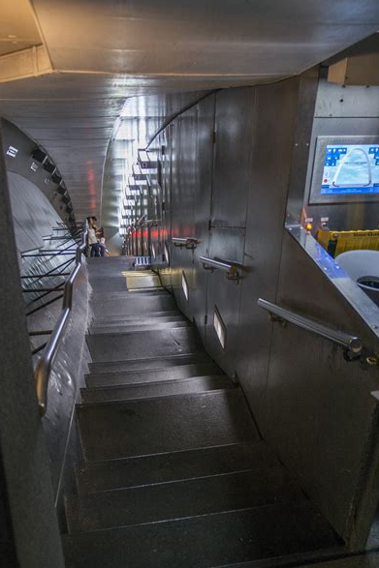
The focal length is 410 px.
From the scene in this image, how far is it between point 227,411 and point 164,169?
4.86 meters

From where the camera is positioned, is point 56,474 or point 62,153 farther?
point 62,153

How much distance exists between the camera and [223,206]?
362 cm

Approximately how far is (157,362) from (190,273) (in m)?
1.39

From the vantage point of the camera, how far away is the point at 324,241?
3.03 meters

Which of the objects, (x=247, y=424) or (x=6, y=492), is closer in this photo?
(x=6, y=492)

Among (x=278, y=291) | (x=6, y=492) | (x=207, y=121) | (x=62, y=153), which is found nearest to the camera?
(x=6, y=492)

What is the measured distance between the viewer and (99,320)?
5684mm

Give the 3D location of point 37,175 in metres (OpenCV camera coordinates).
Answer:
(-5.31, -3.80, 14.24)

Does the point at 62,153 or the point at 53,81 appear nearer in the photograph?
the point at 53,81

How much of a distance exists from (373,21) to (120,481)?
9.06 feet

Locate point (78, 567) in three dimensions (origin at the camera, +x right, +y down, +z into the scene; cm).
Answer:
(-52, 134, 202)

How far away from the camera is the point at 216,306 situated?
4.18m

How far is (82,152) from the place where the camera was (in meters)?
11.2

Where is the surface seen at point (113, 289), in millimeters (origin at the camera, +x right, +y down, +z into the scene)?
(-1387, 99, 7573)

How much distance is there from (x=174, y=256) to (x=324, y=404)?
455cm

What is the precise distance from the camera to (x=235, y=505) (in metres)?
2.49

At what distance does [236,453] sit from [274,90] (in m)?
2.46

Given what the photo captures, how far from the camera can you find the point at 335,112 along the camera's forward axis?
2738mm

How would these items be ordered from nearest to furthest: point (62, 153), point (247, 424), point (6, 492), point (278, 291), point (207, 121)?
point (6, 492), point (278, 291), point (247, 424), point (207, 121), point (62, 153)

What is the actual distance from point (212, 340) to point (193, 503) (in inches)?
83.2

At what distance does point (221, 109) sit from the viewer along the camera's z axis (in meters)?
3.47

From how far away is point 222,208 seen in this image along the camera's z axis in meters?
3.65
